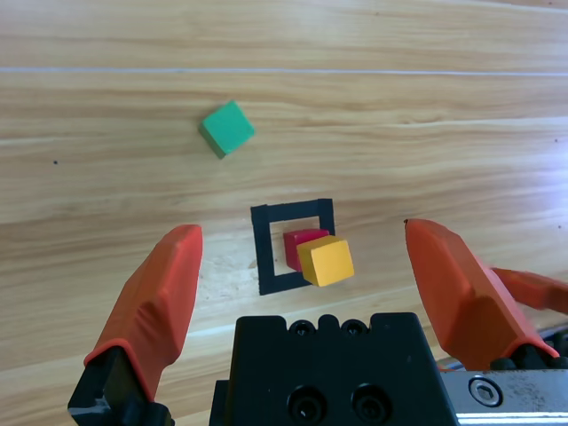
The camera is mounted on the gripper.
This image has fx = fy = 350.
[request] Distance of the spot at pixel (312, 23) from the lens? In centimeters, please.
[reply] ~41.5 centimeters.
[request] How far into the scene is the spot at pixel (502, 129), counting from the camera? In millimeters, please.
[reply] ~510 millimeters.
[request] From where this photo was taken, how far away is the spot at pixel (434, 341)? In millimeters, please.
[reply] ~474 millimeters.
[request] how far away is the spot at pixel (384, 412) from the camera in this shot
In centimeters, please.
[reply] ~6.3 centimeters.
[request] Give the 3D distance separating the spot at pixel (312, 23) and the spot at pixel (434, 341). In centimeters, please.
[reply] ~44.1 centimeters.
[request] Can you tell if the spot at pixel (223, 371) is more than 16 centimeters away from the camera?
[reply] Yes.
